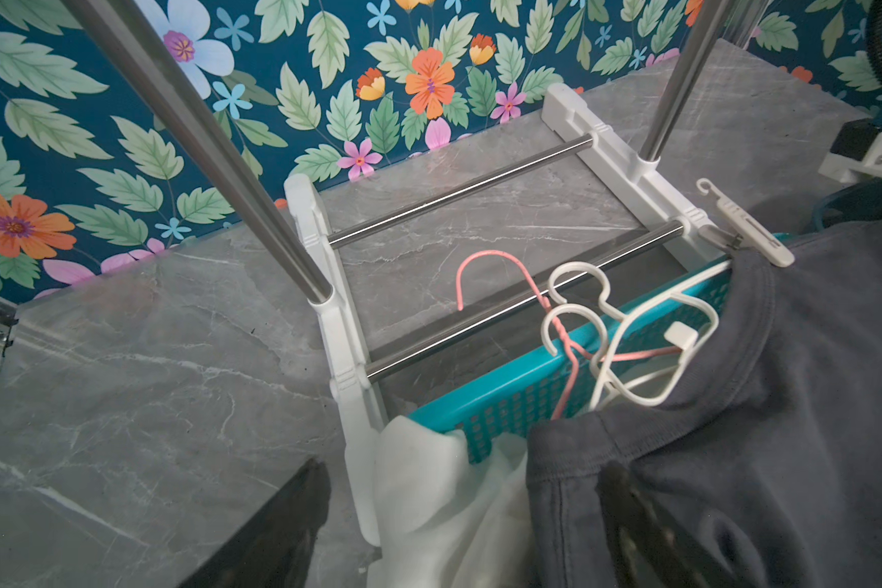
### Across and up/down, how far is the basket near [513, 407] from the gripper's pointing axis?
The gripper should go 0.032 metres right and 0.089 metres down.

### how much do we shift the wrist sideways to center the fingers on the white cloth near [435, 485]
From here, 0.018 metres left.

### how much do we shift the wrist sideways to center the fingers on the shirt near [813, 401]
From here, 0.167 metres right.

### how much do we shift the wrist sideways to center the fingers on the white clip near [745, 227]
From here, 0.193 metres right.

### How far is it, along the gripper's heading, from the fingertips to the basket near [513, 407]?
About 0.113 metres along the axis.

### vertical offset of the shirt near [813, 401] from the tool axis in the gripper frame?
The up/down offset of the shirt near [813, 401] from the tool axis, in the tool frame, is 0.032 metres down.

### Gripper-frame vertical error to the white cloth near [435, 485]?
Go 0.087 metres down.

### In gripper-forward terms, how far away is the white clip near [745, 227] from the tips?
Looks like 0.164 metres.

